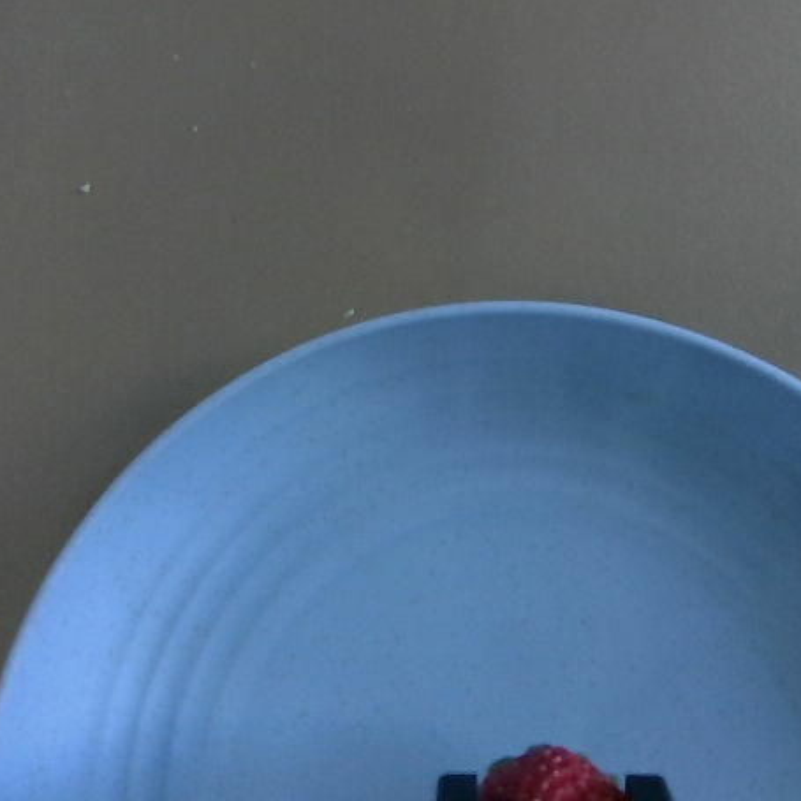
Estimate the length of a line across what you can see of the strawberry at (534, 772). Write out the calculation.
Actual size ≈ 2.0 cm
Opposite edges: (488, 772), (602, 772)
Size in pixels = 602 - 488 = 114 px
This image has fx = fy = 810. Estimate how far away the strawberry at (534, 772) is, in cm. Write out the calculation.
Depth = focal length · actual size / size in pixels = 810 · 2.0 / 114 = 14.2 cm
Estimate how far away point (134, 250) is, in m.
0.23
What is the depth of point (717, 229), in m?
0.20
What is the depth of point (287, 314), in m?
0.21
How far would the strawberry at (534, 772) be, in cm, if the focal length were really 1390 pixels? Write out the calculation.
Depth = focal length · actual size / size in pixels = 1390 · 2.0 / 114 = 24.4 cm
